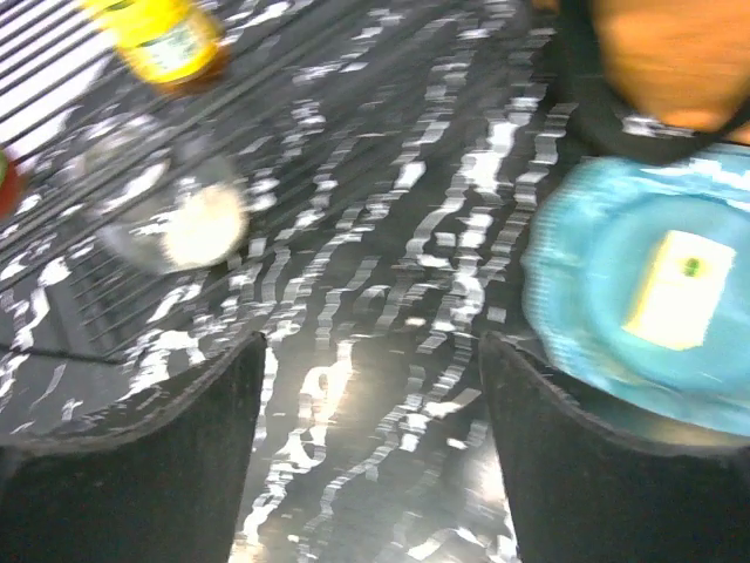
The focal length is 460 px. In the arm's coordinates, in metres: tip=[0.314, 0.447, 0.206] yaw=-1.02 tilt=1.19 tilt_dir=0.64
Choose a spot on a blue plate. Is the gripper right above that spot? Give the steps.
Blue plate: at (598, 231)
Spot straight below the gripper: (432, 393)
Gap right in the image: about 0.123 m
Gap up in the image: about 0.109 m
Image right, in the arm's axes = (cos(yaw), sin(yaw)) = (cos(-1.02), sin(-1.02)) = (0.523, -0.852)
Image up, in the arm's axes = (-sin(yaw), cos(yaw)) = (0.852, 0.523)
Move = gap right * image right + gap up * image up = 0.123 * (0.523, -0.852) + 0.109 * (0.852, 0.523) = (0.157, -0.048) m
Target = tip + move = (0.314, 0.447) + (0.157, -0.048) = (0.471, 0.399) m
Distance to move = sqrt(0.157^2 + (-0.048)^2) = 0.164 m
Lined up (within 0.02 m)? 0.164 >= 0.02, so no
